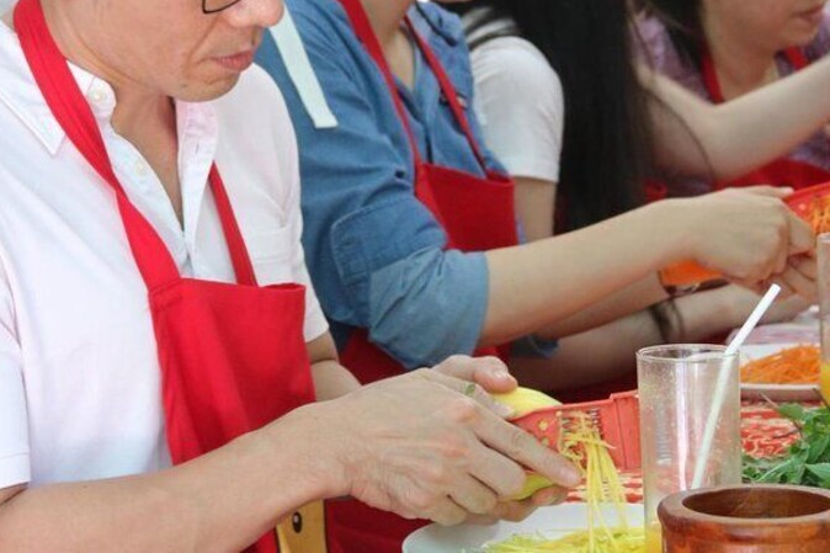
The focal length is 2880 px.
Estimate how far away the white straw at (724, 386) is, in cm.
208.8
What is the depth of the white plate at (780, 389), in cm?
267.3
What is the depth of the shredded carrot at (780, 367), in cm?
283.5
